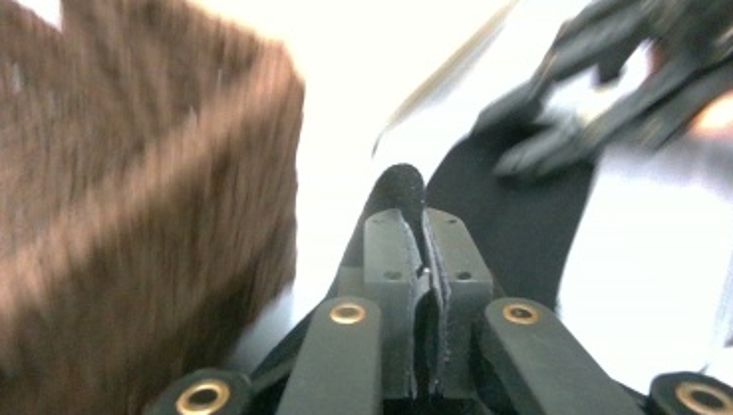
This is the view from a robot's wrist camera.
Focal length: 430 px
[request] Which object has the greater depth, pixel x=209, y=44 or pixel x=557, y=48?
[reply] pixel x=557, y=48
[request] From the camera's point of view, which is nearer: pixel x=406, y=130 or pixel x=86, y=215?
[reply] pixel x=86, y=215
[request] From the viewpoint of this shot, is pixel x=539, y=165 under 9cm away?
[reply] no
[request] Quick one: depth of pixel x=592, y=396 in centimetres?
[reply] 5.2cm
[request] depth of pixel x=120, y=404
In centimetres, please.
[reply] 11.9cm
